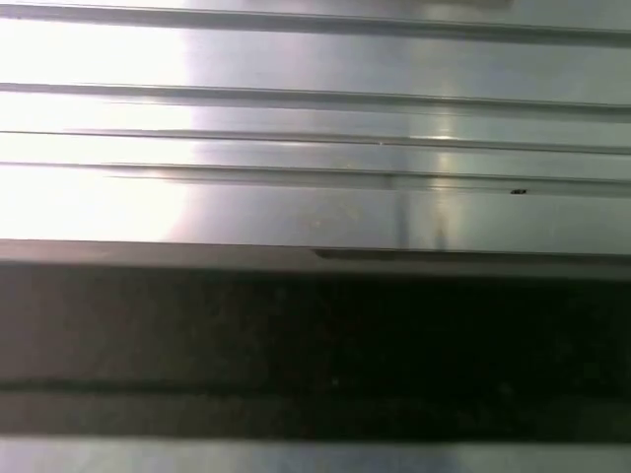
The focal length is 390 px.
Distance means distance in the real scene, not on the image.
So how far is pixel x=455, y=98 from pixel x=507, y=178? Around 5.3 cm
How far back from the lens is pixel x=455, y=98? Around 20.3 cm
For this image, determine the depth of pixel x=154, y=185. Around 20.8 cm
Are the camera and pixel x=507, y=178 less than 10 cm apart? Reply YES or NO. NO
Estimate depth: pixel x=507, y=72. Around 20.3 cm
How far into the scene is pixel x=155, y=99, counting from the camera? Around 20.0 cm
